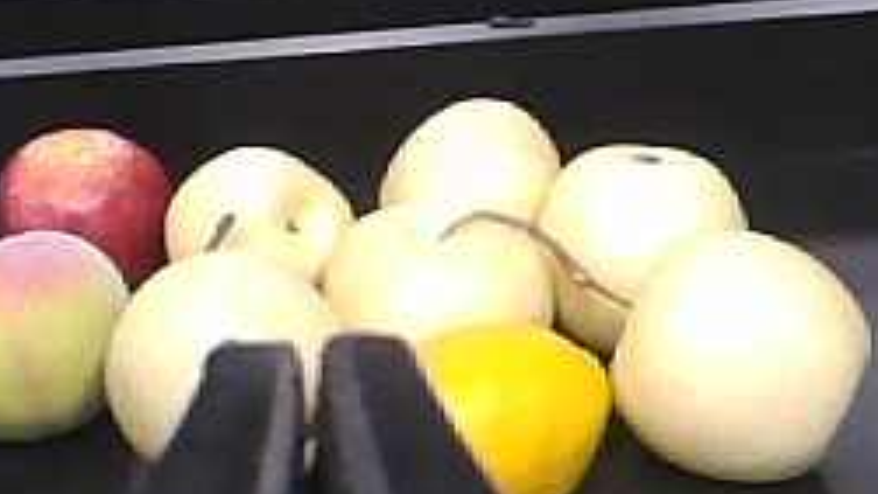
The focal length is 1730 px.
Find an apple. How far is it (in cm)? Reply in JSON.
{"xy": [208, 299], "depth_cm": 58.5}
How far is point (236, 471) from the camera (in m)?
0.096
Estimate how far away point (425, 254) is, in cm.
61.9
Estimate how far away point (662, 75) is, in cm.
79.3
